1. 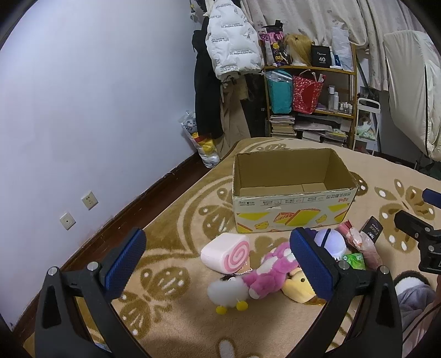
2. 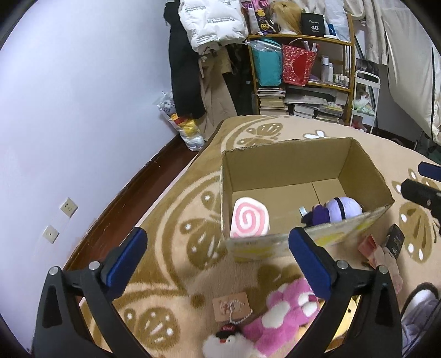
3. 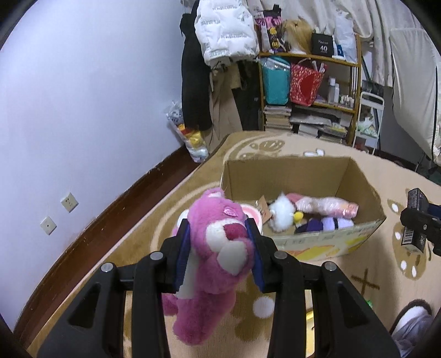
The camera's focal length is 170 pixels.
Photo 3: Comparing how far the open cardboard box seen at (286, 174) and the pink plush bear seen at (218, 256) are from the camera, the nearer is the pink plush bear.
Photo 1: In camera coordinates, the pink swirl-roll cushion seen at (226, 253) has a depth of 242 millimeters.
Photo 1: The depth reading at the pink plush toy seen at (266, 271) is 229 millimeters.
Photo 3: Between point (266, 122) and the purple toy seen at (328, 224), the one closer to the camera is the purple toy seen at (328, 224).
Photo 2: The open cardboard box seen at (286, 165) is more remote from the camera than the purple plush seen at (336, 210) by 63 millimeters.
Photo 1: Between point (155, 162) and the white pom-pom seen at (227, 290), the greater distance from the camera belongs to point (155, 162).
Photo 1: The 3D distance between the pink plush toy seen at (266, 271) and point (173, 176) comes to 1205 millimeters.
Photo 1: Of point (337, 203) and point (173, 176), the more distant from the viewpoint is point (173, 176).
